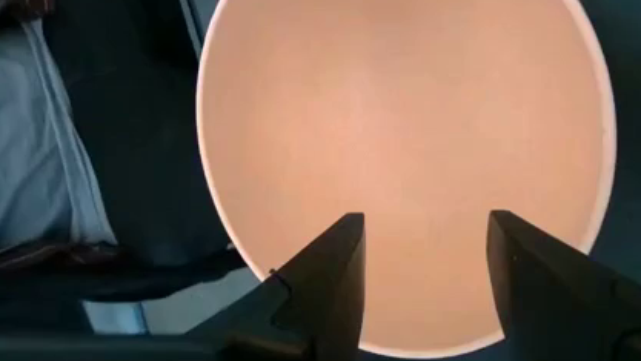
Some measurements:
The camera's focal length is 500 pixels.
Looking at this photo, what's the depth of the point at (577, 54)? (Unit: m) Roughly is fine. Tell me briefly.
It's about 0.12 metres away.
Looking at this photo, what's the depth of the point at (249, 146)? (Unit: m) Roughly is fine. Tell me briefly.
It's about 0.21 metres away.
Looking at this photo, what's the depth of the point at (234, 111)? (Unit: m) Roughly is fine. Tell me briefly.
It's about 0.20 metres away.
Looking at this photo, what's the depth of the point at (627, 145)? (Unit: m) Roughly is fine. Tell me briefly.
It's about 0.17 metres away.
